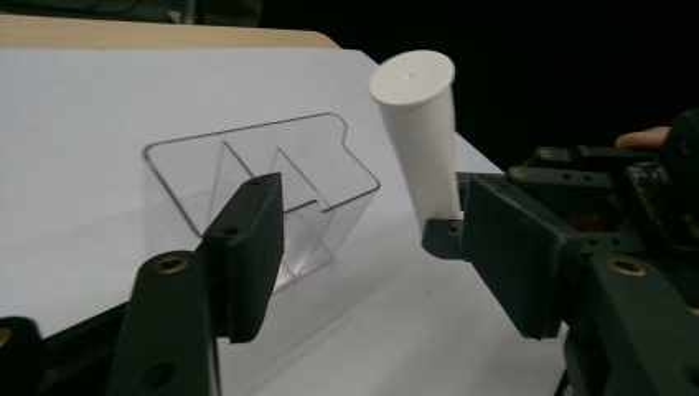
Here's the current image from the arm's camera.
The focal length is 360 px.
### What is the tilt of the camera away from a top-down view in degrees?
49

